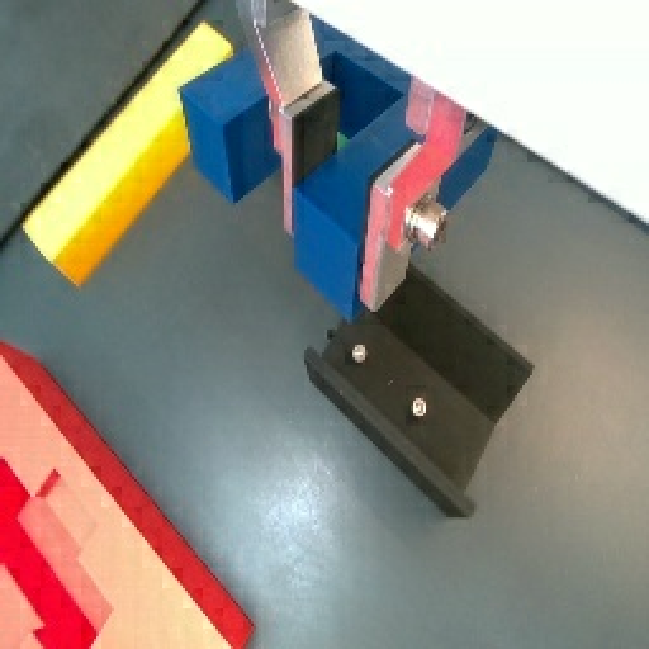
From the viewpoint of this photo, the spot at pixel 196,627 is 211 mm away.
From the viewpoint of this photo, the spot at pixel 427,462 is 229 mm away.
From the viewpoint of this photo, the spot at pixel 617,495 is 262 mm away.
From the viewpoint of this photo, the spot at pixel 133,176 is 321 mm away.
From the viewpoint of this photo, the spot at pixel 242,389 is 298 mm away.
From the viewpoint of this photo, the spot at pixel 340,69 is 196 mm away.
